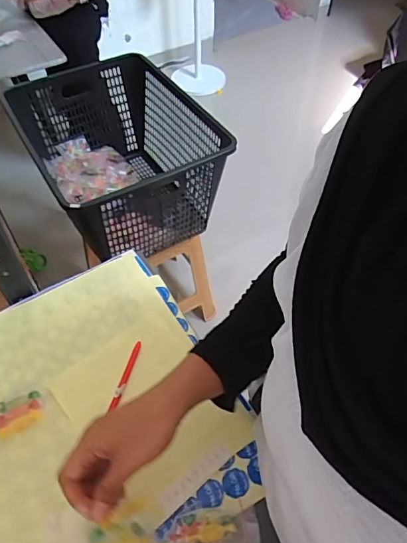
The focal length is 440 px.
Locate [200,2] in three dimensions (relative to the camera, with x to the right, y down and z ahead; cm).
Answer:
(-1.7, -132.2, 211.2)

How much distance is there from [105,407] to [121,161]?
0.918 metres

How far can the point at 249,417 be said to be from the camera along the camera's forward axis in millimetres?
514

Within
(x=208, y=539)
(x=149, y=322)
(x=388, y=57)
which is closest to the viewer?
(x=208, y=539)

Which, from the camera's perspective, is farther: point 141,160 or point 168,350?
point 141,160

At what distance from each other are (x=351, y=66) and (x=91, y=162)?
194.0 centimetres

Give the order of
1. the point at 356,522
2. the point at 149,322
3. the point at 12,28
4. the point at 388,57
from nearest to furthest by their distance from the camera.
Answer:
the point at 356,522, the point at 149,322, the point at 12,28, the point at 388,57

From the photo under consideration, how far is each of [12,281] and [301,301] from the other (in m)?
0.435

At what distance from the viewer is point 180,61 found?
7.682ft

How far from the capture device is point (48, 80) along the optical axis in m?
1.097

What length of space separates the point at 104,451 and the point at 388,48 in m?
2.345

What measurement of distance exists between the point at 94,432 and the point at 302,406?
8.20 inches

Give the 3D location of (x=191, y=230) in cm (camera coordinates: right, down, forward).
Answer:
(-3.1, -10.6, 112.6)

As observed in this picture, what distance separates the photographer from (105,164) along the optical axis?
4.075 feet

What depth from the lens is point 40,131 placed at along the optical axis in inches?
45.52

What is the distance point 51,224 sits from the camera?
1.778 m

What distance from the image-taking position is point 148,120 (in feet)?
4.001

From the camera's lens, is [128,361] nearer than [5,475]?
No

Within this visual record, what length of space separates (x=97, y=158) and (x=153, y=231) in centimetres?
33.1

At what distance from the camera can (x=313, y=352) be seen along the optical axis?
257 millimetres

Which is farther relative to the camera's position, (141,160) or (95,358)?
(141,160)

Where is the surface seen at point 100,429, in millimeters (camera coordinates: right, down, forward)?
(-89, 136, 381)

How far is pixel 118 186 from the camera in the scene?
4.028ft
